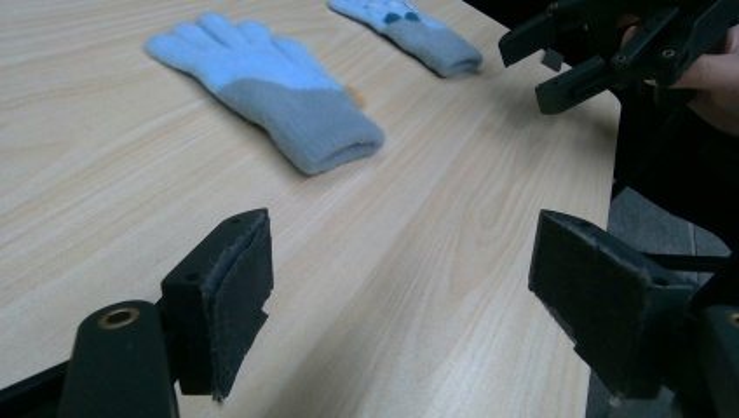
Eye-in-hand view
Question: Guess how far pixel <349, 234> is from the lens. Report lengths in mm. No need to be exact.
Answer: ~172 millimeters

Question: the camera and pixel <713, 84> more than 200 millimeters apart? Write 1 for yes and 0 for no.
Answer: 1

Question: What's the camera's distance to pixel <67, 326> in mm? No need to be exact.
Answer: ~115 millimeters

